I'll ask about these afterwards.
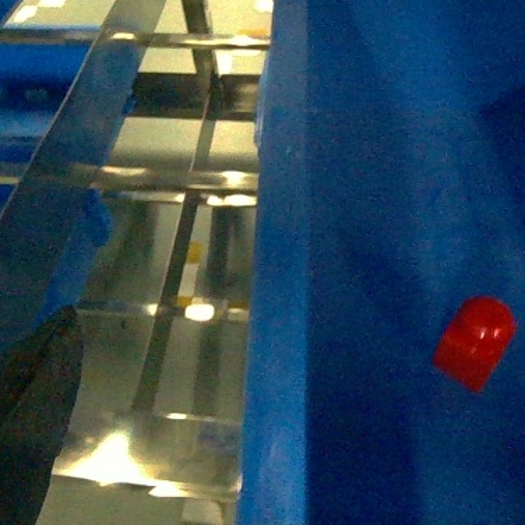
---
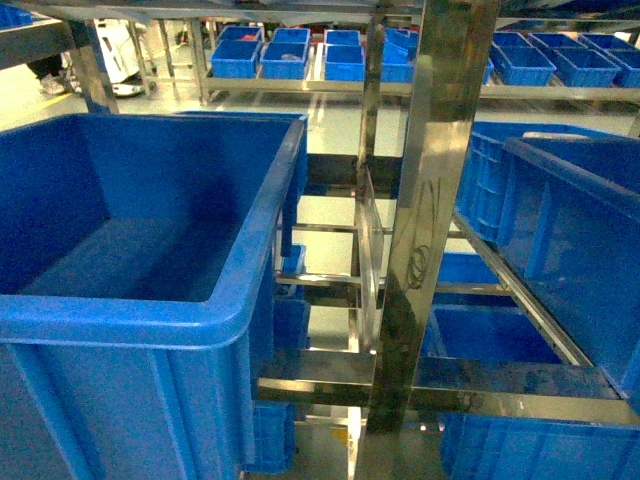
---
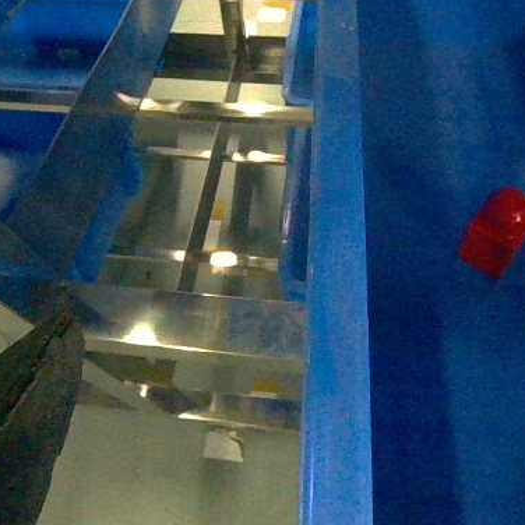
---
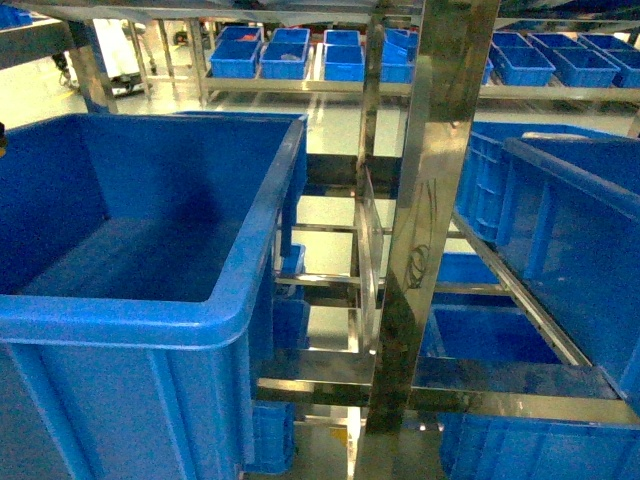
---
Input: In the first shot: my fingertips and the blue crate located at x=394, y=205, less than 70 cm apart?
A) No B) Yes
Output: B
